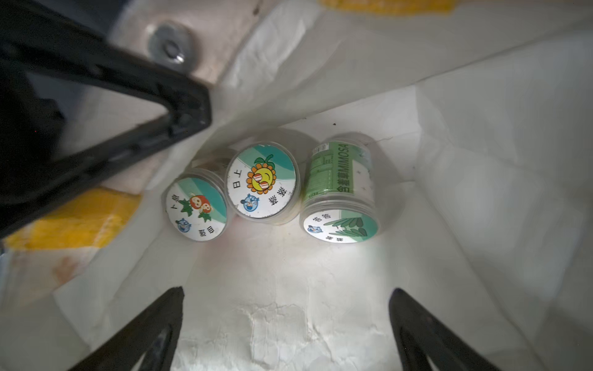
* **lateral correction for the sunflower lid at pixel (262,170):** Left.
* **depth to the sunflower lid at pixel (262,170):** 209 millimetres.
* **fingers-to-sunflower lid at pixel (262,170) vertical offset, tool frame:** Up by 4 millimetres.
